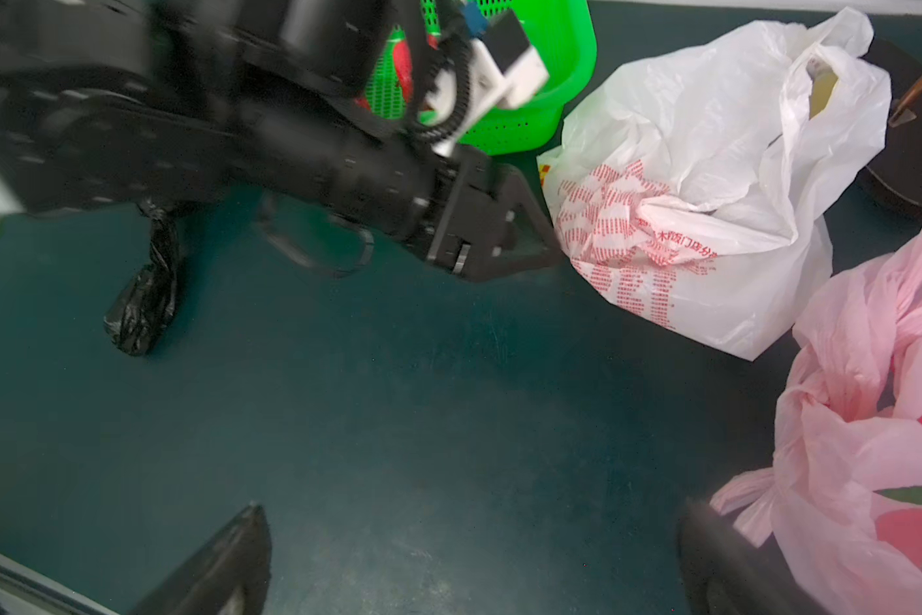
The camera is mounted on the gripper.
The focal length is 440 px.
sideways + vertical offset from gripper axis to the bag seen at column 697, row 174 Go 189 mm to the right and 2 mm up.
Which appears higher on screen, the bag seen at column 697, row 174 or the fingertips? The bag seen at column 697, row 174 is higher in the frame.
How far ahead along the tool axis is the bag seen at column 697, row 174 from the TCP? 299 mm forward.
